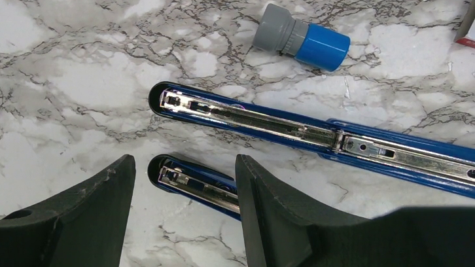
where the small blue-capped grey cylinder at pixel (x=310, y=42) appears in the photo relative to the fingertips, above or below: above
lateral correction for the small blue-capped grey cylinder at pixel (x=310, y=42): right
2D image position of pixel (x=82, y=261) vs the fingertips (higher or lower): lower
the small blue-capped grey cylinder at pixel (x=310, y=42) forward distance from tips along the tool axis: 9 cm
